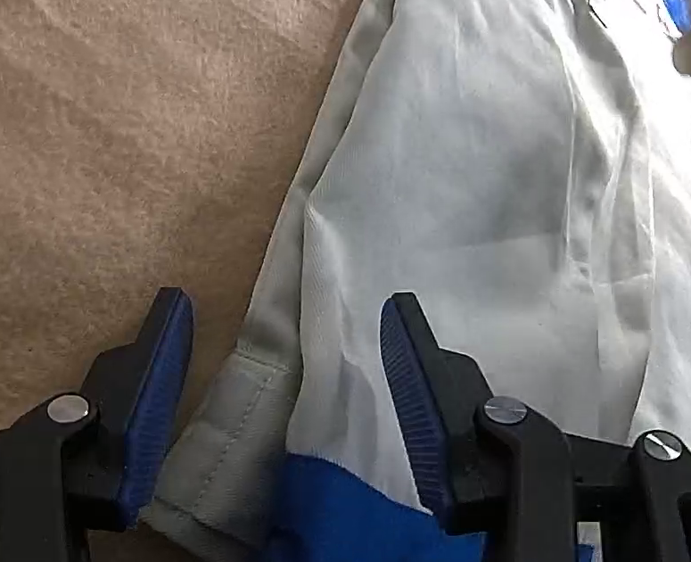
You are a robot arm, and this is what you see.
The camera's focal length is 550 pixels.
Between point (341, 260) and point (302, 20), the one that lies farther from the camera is point (302, 20).
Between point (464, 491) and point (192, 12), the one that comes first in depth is point (464, 491).
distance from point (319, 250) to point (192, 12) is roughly 9cm
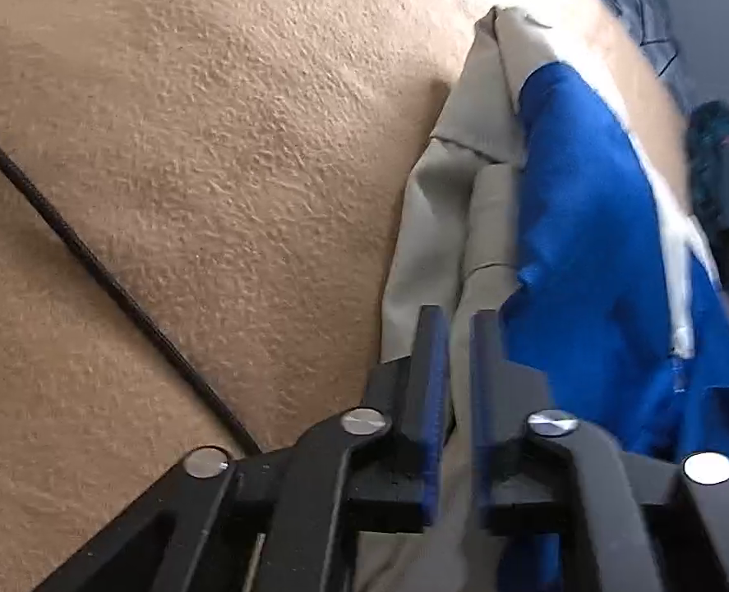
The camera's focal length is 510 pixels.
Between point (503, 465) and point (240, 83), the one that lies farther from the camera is point (240, 83).
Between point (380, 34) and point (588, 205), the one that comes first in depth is point (588, 205).
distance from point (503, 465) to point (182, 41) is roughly 16cm
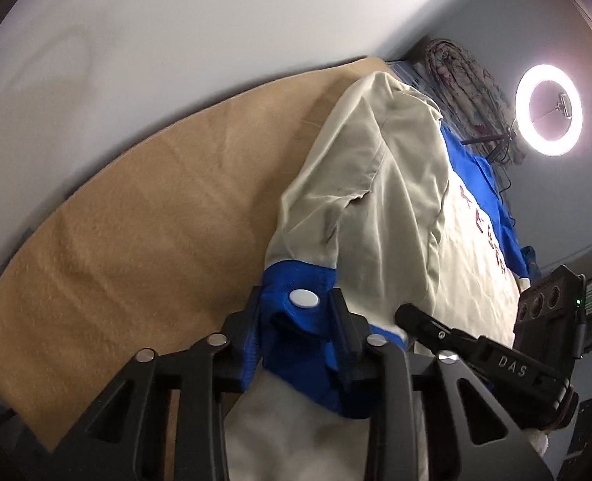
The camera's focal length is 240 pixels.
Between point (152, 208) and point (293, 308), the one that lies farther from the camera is point (152, 208).
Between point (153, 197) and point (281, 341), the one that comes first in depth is point (281, 341).
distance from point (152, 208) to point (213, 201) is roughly 4cm
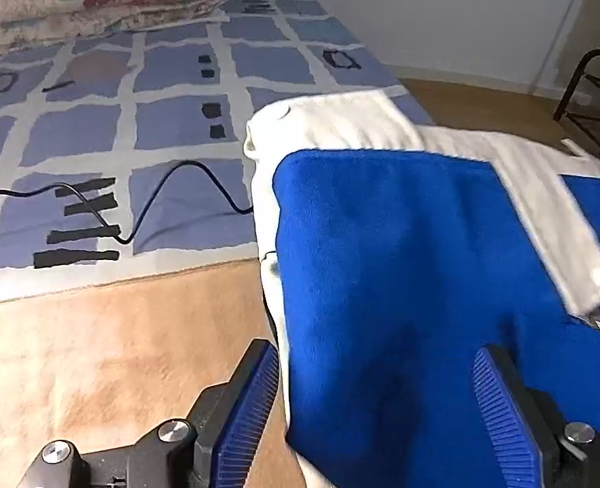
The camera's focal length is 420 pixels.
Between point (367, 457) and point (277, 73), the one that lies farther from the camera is point (277, 73).
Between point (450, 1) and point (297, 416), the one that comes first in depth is point (297, 416).
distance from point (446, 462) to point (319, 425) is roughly 5cm
